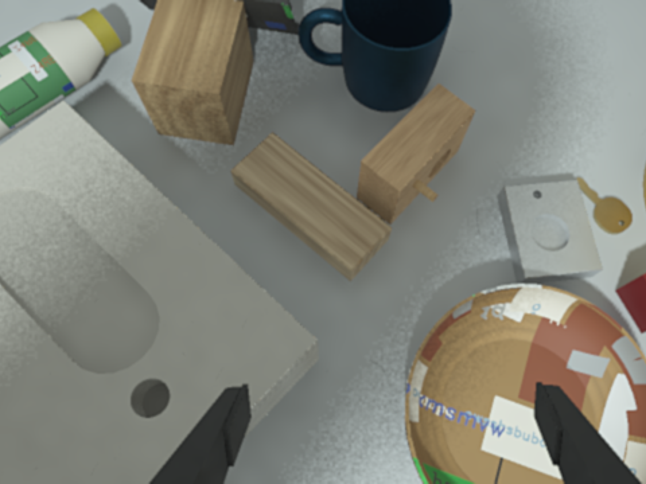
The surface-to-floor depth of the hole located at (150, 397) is 0.020 m.
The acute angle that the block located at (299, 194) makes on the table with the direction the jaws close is 40°.
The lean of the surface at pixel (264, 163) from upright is 90°.
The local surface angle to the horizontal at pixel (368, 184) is 90°.
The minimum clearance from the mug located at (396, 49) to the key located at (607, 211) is 0.128 m.
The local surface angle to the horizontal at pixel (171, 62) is 0°.
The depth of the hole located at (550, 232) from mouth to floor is 0.006 m.
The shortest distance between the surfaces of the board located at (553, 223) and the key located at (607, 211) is 0.007 m.
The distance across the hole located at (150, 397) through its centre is 0.019 m.
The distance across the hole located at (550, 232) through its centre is 0.027 m.
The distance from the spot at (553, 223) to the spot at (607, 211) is 0.047 m.
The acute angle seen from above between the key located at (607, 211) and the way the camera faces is 37°.
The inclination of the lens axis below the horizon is 70°.
